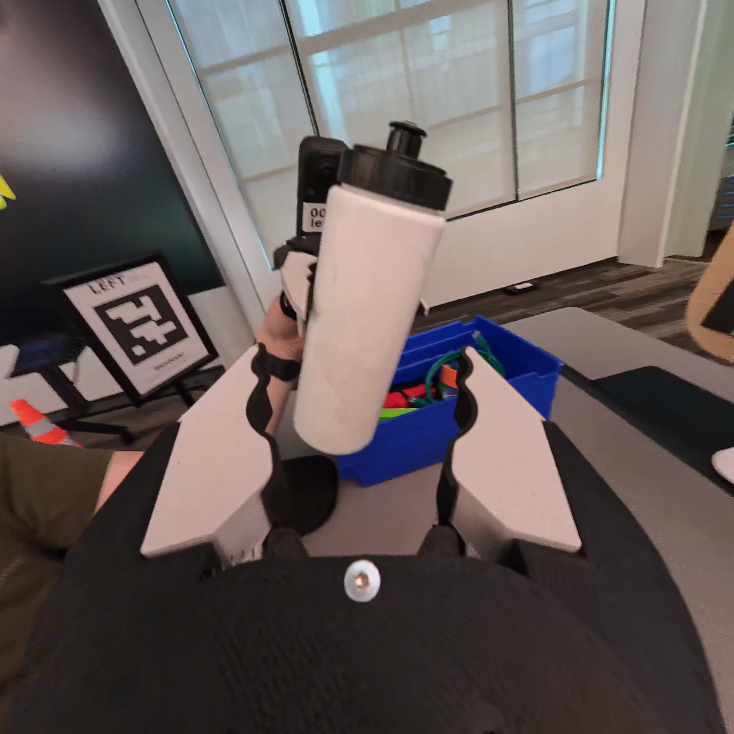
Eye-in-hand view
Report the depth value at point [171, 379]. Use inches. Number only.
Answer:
31.6
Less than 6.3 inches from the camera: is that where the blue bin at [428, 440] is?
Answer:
No.
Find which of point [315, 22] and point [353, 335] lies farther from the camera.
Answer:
point [315, 22]
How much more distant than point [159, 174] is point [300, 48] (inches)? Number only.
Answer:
40.8
